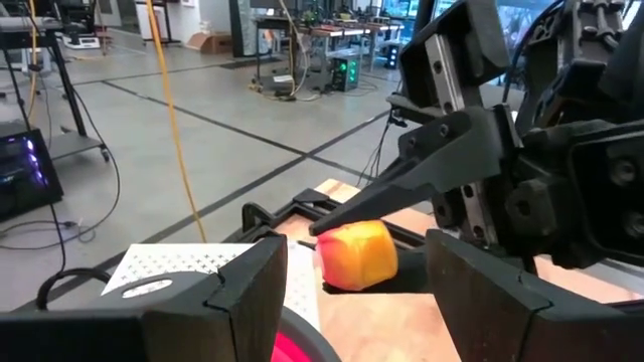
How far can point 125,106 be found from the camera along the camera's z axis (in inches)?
145.58

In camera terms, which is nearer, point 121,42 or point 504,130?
point 504,130

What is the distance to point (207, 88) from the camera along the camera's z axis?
178.08 inches

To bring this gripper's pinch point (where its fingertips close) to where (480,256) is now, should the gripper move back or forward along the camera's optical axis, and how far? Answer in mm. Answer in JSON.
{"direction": "back", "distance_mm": 26}

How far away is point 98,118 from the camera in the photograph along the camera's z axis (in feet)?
10.926

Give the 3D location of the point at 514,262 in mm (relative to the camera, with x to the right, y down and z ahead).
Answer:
(78, 32, 132)

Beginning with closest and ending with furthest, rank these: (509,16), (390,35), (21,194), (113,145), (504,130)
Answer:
(504,130) → (509,16) → (21,194) → (113,145) → (390,35)

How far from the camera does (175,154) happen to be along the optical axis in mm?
2764

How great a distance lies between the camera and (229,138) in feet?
10.330

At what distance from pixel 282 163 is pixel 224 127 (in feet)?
3.272

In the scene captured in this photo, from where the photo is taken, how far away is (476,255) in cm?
8.4

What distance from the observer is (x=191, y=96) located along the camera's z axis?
13.754 ft

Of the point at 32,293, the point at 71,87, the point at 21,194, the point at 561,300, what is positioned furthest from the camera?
the point at 71,87

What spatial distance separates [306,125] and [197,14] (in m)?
4.512

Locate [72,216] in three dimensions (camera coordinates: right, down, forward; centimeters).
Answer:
(-152.0, 19.7, 194.6)

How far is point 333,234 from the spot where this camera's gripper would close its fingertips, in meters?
0.009

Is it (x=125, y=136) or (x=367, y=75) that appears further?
(x=367, y=75)

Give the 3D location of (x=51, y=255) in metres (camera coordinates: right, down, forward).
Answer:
(-1.409, 0.372, 1.663)

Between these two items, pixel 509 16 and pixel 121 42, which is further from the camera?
pixel 121 42

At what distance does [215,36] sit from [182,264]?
6999 mm

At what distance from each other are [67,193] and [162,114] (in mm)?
1659

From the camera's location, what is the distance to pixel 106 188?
7.348 feet

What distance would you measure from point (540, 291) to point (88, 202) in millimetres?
2550

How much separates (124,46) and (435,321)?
7.657m

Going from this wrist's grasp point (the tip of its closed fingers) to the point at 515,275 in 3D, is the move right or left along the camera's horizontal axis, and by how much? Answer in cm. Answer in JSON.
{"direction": "right", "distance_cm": 3.3}

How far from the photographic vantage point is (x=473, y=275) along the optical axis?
7.6 cm

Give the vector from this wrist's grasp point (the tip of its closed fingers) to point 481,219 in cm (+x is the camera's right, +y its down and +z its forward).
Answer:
(6.4, -0.2, 4.4)
